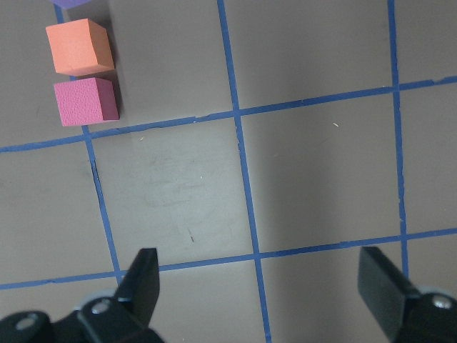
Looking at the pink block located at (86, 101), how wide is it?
About 7.9 cm.
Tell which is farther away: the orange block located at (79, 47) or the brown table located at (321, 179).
The brown table.
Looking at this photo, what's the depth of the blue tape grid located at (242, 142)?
About 52.1 cm.
